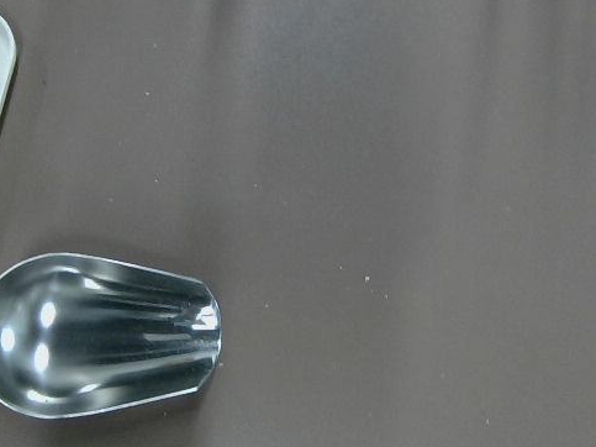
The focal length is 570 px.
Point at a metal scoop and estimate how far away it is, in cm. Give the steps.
Position in the image: (74, 335)
Edge pixels: (44, 254), (44, 417)
Apparent size = 417 - 254 = 163 px
Real size ≈ 9.9 cm
Distance from the camera = focal length × real size / apparent size = 570 × 9.9 / 163 = 34.6 cm
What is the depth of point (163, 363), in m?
0.369
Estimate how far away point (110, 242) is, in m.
0.395
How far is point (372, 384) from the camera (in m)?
0.381
